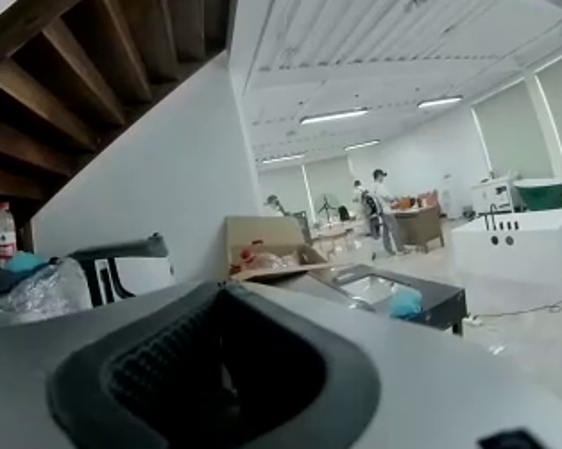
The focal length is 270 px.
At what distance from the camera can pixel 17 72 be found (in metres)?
0.647

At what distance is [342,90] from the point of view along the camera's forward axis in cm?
357.6

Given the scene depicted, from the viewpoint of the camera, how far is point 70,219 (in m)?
1.624

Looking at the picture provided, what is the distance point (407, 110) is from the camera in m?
4.626

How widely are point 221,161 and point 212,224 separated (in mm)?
483

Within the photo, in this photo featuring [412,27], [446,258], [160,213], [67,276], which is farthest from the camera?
[446,258]

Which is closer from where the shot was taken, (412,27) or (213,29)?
(213,29)

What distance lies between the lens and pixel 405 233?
5.186 m

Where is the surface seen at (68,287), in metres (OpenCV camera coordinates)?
(-0.660, 0.242, 0.726)

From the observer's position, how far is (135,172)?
175.2 centimetres

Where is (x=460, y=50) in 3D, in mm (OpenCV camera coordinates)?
(2735, -2266, 3151)

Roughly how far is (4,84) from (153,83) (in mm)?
1232

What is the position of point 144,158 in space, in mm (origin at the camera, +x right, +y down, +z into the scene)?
(-995, -455, 1765)

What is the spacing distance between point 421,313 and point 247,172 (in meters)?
1.475

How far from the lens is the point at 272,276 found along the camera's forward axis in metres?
1.163

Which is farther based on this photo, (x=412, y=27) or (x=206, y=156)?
(x=412, y=27)

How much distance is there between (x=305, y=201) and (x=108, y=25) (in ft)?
15.590

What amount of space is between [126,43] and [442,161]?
231.77 inches

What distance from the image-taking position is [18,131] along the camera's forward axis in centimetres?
93.7

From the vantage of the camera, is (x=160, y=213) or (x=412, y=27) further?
(x=412, y=27)

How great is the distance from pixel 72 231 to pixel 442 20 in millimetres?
4046

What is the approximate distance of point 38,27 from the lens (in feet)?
1.682

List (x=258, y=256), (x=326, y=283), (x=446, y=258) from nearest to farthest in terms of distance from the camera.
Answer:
1. (x=326, y=283)
2. (x=258, y=256)
3. (x=446, y=258)
